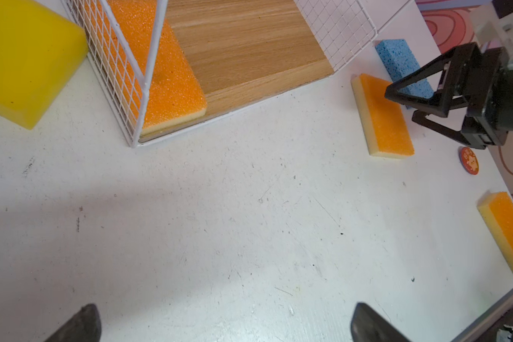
<question>If the picture were reflected across its vertical centre line, is the orange rectangular foam sponge at <381, 115> then to the right or left of the yellow sponge at <5, 52>?</question>
<answer>left</answer>
<question>Would tapping the orange rectangular foam sponge at <381, 115> from the right move it closer to the middle of the image?</question>
<answer>yes</answer>
<question>Towing the orange rectangular foam sponge at <381, 115> and the yellow sponge at <5, 52> away from the lens together, is the yellow sponge at <5, 52> the trailing one?</question>
<answer>yes</answer>
<question>Suppose a lens blur is added that grows stronger with distance from the camera. Which of the orange rectangular foam sponge at <381, 115> or the yellow sponge at <5, 52> would be more blurred?</question>
<answer>the orange rectangular foam sponge</answer>
<question>Pushed sideways the long way to the frame's border, which border does the yellow sponge at <5, 52> hit, right or left?</question>
<answer>right</answer>
